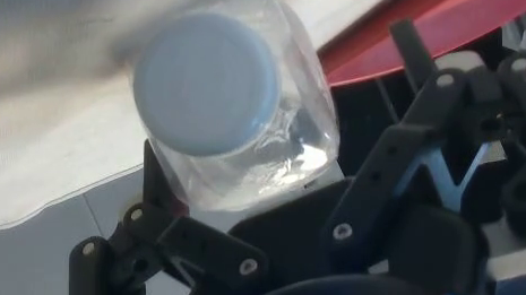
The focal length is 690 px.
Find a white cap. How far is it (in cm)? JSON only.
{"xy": [209, 114], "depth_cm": 16.8}
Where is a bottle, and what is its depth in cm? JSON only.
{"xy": [232, 100], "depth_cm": 16.8}
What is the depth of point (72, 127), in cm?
31.7
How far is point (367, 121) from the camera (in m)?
2.17
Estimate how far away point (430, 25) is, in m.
0.52
